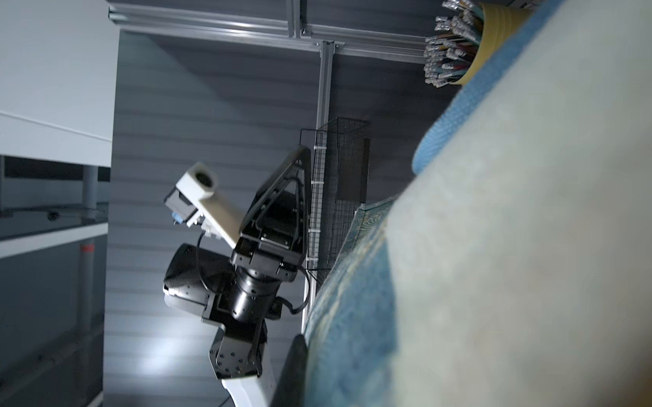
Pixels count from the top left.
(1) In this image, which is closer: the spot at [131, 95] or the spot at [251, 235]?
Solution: the spot at [251, 235]
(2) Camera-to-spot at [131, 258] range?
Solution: 0.680 meters
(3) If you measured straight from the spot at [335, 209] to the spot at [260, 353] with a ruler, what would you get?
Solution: 0.429 meters
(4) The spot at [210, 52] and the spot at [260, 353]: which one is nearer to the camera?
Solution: the spot at [260, 353]
